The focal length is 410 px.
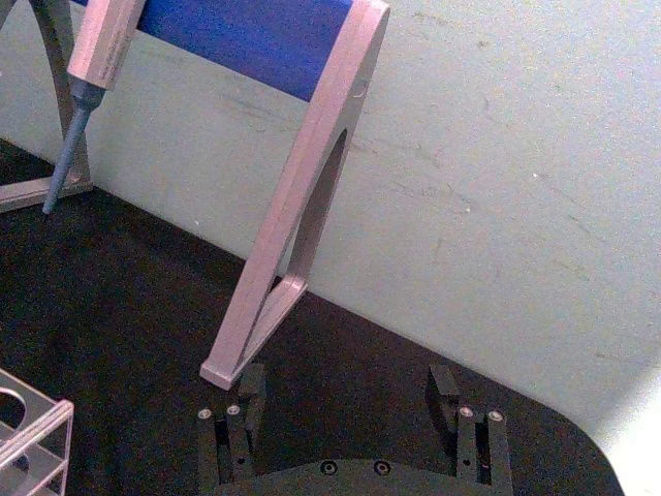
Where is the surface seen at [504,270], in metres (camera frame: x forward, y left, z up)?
(0.393, -0.171, -0.021)

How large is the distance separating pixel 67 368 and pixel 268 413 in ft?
0.453

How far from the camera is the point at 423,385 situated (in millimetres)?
378

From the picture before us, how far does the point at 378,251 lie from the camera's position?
16.54 inches

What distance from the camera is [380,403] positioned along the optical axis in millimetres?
339

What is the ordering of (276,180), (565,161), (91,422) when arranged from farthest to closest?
(276,180) > (565,161) > (91,422)

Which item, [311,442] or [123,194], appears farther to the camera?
[123,194]

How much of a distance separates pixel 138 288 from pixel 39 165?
25.3 cm

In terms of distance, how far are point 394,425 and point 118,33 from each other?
1.129 feet

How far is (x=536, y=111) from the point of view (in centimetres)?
34.1

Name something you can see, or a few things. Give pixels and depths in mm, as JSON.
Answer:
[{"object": "rack", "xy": [41, 424], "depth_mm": 158}]

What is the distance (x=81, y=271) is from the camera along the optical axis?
351 millimetres

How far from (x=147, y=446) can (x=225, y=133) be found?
302mm

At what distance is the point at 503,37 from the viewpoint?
0.329 metres

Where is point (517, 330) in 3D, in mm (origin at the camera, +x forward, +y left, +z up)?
(409, -192, -83)

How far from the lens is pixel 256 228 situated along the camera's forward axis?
455mm

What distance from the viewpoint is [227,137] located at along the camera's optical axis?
42.8 cm

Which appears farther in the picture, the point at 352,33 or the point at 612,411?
the point at 612,411
